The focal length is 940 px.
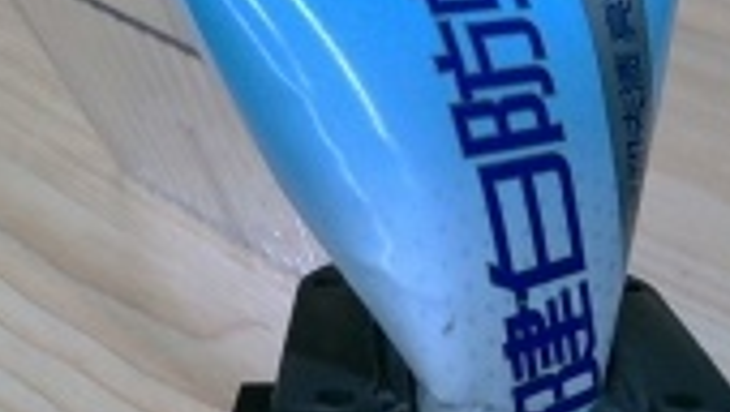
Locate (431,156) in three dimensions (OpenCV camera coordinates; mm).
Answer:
(5, -4, 77)

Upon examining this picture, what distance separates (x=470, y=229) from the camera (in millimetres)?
77

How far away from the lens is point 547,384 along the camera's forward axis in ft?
0.26

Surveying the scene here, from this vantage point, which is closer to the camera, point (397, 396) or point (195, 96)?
point (397, 396)

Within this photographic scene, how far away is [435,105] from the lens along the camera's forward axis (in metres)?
0.08

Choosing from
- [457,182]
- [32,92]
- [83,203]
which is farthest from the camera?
[32,92]

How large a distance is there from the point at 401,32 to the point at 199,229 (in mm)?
193

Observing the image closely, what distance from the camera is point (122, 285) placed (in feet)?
0.84

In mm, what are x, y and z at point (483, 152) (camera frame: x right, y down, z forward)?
(10, -4, 77)

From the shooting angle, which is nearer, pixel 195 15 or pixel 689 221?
pixel 195 15

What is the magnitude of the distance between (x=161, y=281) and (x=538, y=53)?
19.2cm

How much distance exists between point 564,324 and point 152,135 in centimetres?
17.2

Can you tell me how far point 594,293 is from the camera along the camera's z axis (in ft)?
0.26

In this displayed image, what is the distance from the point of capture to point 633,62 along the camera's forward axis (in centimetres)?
8.2

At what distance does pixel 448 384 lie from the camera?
0.08 metres

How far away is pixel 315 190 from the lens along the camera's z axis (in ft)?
0.26

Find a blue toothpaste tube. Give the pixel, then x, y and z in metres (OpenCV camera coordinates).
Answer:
(461, 113), at (0.008, -0.007, 0.077)

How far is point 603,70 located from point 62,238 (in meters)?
0.21
